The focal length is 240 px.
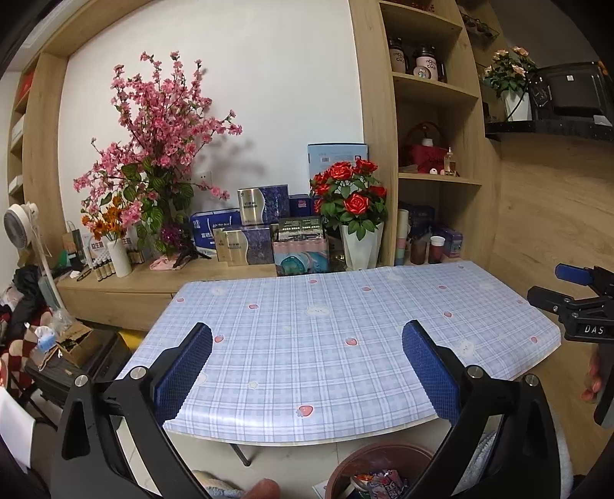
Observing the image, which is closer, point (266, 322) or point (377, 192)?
point (266, 322)

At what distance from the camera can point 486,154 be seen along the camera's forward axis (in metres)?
0.700

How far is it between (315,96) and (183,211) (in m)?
0.903

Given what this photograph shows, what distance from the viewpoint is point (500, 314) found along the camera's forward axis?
51.3cm

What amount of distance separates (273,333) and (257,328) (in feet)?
0.161

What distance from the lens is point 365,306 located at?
0.647m

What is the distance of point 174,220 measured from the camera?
1075 millimetres

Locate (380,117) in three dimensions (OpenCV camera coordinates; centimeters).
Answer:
(28.8, -52.9, 76.7)

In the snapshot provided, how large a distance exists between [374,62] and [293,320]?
991 millimetres

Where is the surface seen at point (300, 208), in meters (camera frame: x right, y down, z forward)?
(-0.023, -0.210, 1.050)

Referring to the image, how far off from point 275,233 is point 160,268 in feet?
2.064

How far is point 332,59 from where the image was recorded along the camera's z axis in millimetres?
875

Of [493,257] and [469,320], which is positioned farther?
[493,257]

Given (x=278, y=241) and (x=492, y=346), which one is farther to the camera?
(x=278, y=241)

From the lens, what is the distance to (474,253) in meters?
0.863

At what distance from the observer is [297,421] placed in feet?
1.091

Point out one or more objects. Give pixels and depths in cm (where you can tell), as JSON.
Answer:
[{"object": "wooden counter", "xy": [127, 280], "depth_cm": 94.0}, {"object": "white vase", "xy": [362, 249], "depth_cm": 86.7}, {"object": "blue plaid tablecloth", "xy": [326, 346], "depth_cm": 51.2}, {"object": "fan", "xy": [19, 227]}]

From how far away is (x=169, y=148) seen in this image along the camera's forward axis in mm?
759
